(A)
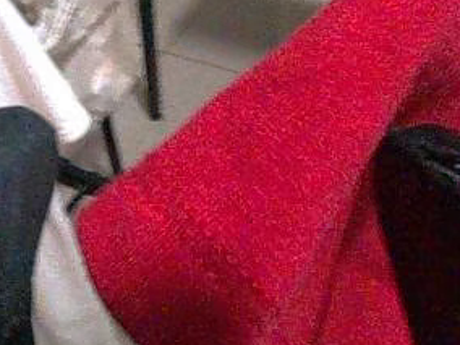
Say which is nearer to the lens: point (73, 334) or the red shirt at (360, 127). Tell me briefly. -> Looks like the red shirt at (360, 127).
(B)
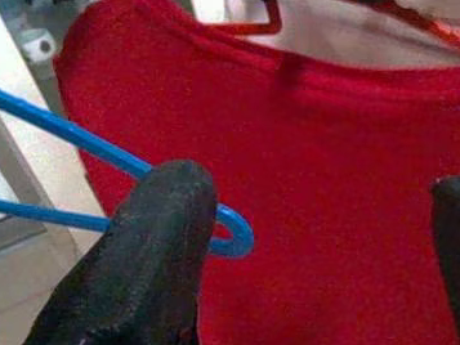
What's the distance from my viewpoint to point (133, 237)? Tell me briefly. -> Looks like 74 mm.
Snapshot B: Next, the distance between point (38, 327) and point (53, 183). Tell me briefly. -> Around 785 mm.
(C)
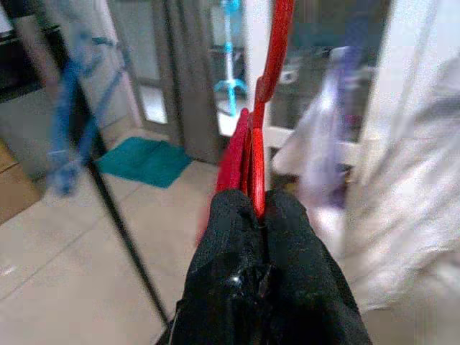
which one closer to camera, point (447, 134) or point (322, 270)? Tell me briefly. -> Point (322, 270).
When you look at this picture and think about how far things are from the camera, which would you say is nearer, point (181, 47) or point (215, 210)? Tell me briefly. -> Point (215, 210) is closest.
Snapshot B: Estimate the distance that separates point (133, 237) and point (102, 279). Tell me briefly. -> They're about 8 mm apart.
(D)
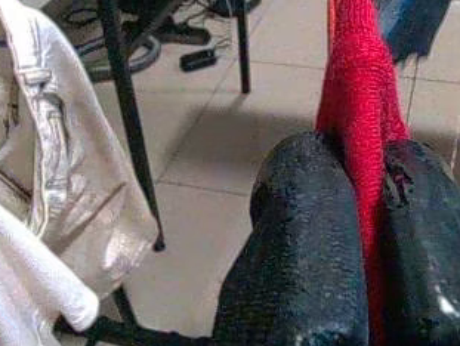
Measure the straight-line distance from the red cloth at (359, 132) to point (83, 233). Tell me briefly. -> Approximately 737 mm.
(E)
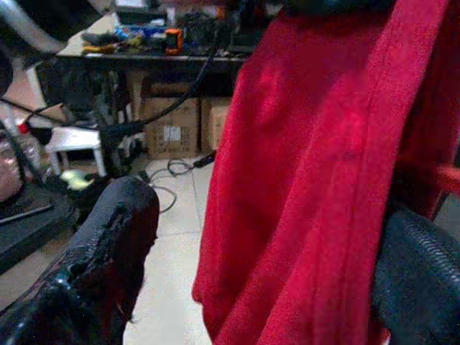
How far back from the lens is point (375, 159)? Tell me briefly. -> Its depth is about 72 mm.
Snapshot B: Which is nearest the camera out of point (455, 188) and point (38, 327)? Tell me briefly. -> It's point (38, 327).
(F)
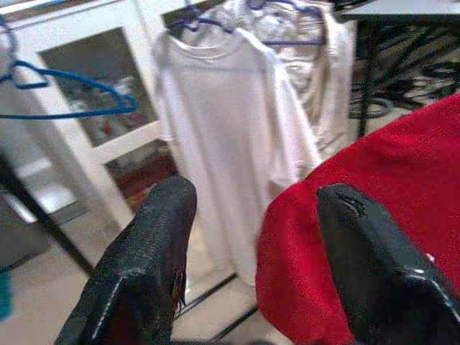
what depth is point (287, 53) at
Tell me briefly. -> 595 mm from the camera.
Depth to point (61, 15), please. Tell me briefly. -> It's roughly 730 mm from the lens.
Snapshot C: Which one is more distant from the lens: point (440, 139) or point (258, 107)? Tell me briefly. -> Point (440, 139).
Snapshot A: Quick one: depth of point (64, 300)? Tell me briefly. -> It's 819 mm away.
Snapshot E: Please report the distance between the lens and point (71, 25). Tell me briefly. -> Somewhere near 224 mm.
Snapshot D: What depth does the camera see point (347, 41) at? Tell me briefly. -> Estimated at 89 mm.
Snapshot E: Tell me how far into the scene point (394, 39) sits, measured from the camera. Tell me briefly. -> About 68 mm from the camera.
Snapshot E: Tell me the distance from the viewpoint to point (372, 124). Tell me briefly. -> Roughly 71 mm.
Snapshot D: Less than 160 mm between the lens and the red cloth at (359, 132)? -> yes
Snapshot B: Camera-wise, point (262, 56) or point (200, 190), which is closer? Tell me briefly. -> Point (200, 190) is closest.
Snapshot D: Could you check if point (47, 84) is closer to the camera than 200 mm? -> no
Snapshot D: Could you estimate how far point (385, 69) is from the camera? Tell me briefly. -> 86 mm from the camera.
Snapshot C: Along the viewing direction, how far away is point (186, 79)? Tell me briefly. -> 1184 mm or so.
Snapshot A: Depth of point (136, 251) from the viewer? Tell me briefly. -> Roughly 80 mm.
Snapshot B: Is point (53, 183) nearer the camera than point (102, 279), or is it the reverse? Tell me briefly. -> The nearer one is point (102, 279).
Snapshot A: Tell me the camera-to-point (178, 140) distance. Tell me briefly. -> I'd estimate 87 mm.
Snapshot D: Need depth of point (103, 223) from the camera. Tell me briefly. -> About 799 mm from the camera.
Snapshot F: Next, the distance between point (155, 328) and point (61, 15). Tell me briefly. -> Around 900 mm, point to point.
